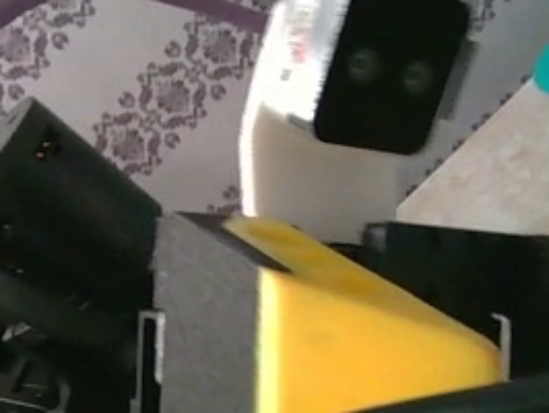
What is the depth value of the spot at (252, 48)? Roughly is fine.
=> ~736 mm.
Check which of the spot at (265, 273) and the spot at (475, 112) is farther from the camera.
=> The spot at (475, 112).
In this picture, how far from the camera is the spot at (510, 339)? Roughly is fine.
=> ~234 mm.
distance from camera to the spot at (341, 228)? Roughly is fine.
=> ~232 mm.
Depth estimate for the spot at (376, 347), please. Roughly is fine.
=> ~127 mm.
